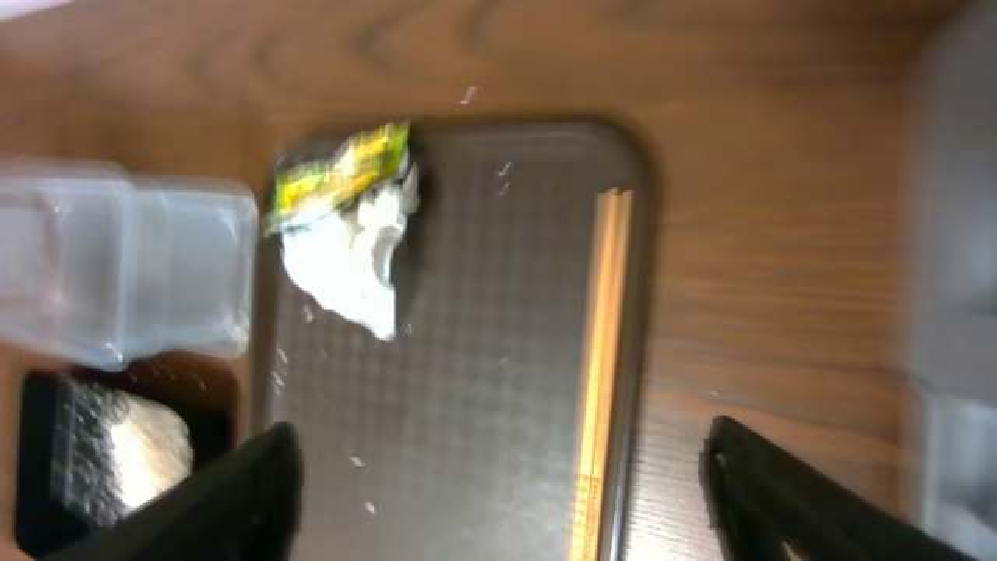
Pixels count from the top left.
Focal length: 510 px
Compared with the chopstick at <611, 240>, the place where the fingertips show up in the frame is lower.
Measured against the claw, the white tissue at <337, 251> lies left.
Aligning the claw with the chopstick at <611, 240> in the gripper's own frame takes 2.7 inches right and 1.3 inches down.
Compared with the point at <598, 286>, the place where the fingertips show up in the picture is lower.
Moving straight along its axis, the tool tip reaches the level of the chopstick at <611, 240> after 8.3 inches.
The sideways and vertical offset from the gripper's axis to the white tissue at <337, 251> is 4.3 inches left and 2.3 inches down.
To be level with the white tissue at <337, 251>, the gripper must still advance 10.0 inches.
